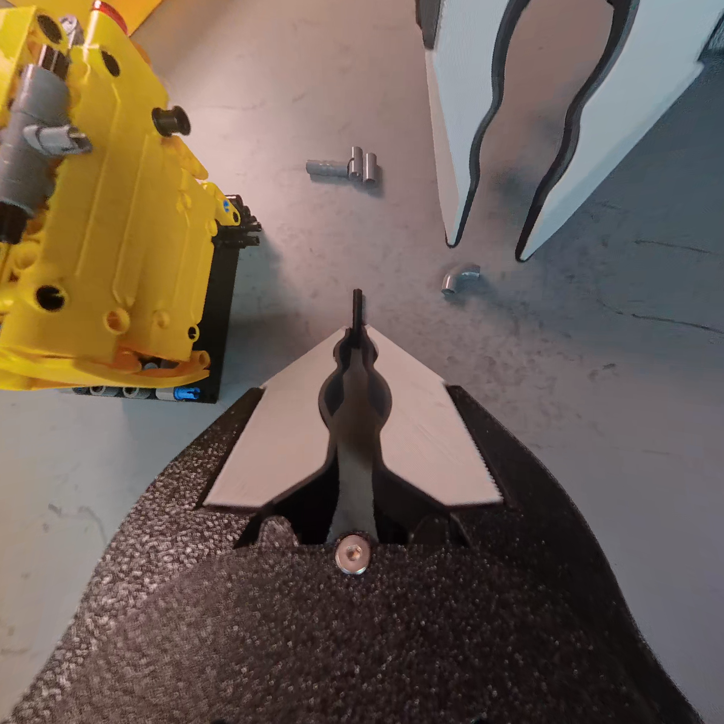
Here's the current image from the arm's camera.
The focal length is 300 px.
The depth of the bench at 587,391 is 13.7 cm.
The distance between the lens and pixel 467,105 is 10.0 cm.
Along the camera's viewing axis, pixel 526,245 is 12.3 cm out.
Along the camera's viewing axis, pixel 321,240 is 16.7 cm out.
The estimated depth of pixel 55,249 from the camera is 6.9 cm.
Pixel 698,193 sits 14.6 cm from the camera.
